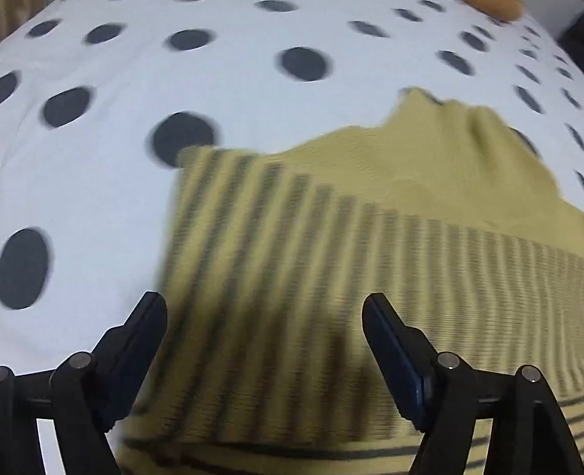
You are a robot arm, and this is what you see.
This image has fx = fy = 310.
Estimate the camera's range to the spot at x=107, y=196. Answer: 20.5 centimetres
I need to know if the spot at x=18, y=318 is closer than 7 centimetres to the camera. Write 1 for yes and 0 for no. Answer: 0
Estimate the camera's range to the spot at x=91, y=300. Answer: 17.5 centimetres
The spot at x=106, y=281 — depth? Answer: 18.2 centimetres
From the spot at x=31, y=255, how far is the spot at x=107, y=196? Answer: 7.9 centimetres
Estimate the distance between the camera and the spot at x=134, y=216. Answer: 20.1 centimetres
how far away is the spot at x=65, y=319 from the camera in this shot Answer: 16.5 centimetres
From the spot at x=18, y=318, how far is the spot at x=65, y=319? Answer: 4.4 centimetres
